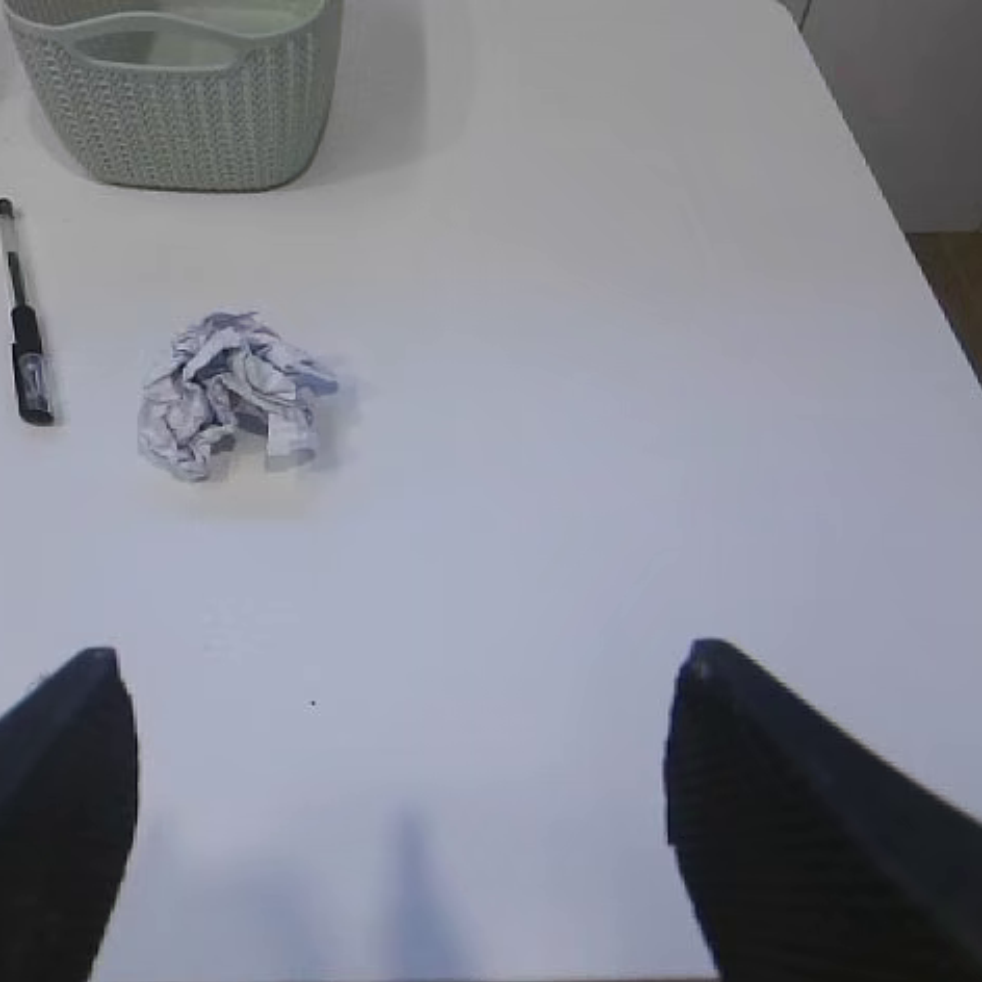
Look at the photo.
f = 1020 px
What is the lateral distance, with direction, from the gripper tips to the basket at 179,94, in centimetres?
Left by 9.1 centimetres

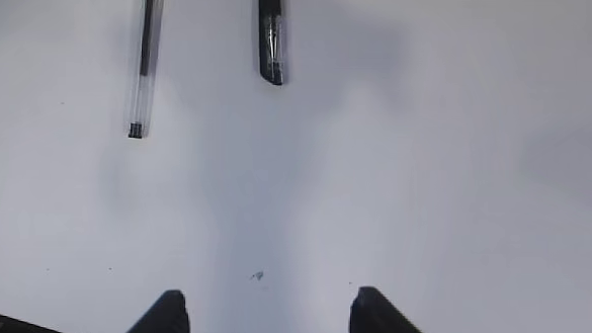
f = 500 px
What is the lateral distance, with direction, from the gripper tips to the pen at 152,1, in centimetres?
Left by 6.1 centimetres

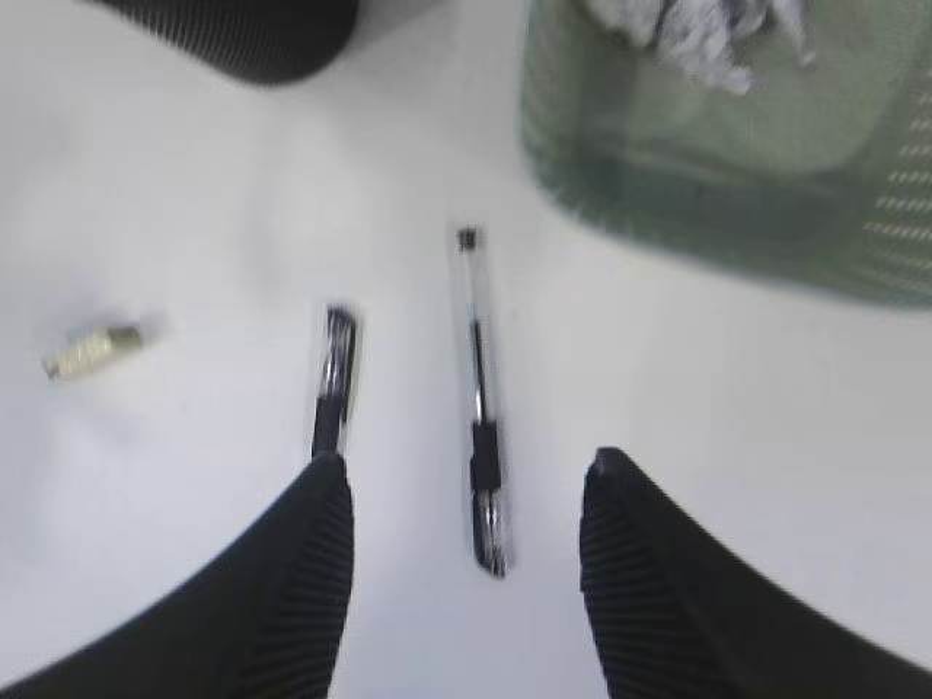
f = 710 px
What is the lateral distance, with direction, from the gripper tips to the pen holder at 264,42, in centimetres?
Left by 6.9 centimetres

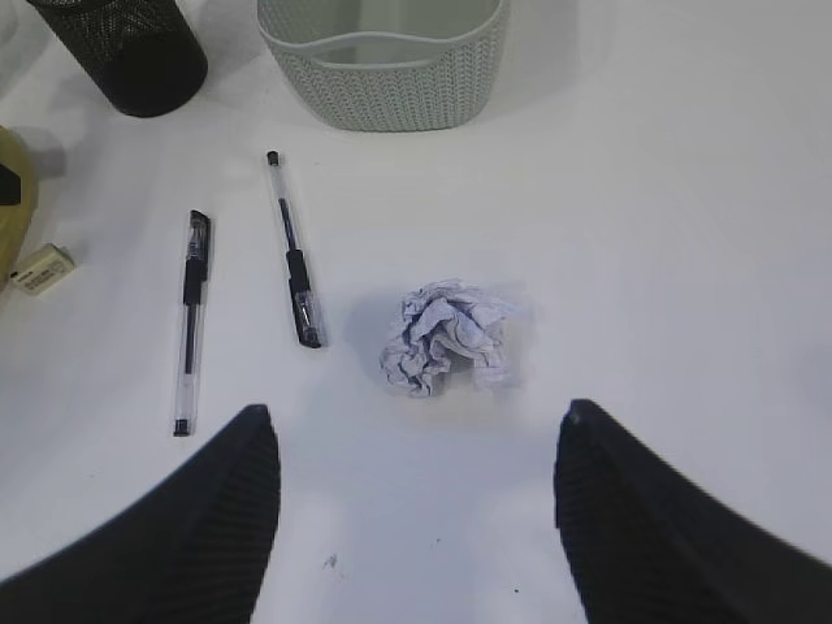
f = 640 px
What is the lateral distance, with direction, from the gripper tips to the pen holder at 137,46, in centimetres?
Left by 17.6 centimetres

